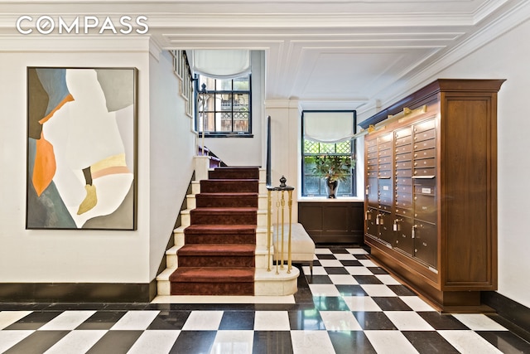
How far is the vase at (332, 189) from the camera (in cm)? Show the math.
Edges: (330, 177), (330, 198)
Physical size ≈ 41.1 cm
Size in the image = 198 - 177 = 21 px
Focal length ≈ 270 px
Depth = focal length · physical size / size in the image = 270 · 41.1 / 21 = 528.4 cm
